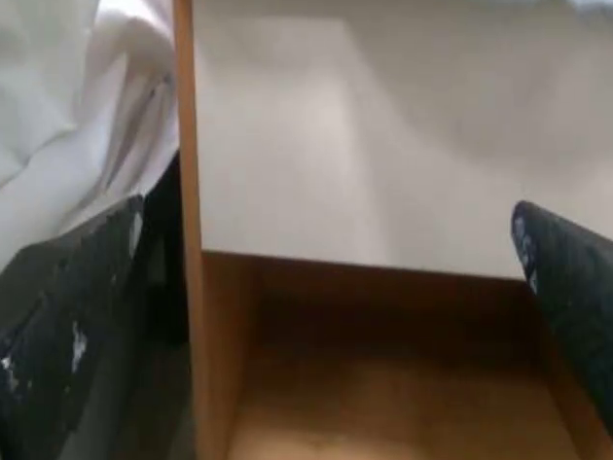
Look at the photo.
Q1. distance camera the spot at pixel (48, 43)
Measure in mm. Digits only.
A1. 172

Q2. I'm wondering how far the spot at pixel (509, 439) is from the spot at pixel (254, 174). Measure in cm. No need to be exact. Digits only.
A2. 40

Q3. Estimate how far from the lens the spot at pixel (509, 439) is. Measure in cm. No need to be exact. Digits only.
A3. 54

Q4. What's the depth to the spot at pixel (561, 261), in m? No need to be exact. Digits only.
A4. 0.11

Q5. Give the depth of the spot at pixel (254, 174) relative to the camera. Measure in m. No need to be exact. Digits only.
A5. 0.33

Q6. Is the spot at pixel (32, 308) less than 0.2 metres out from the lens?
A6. yes

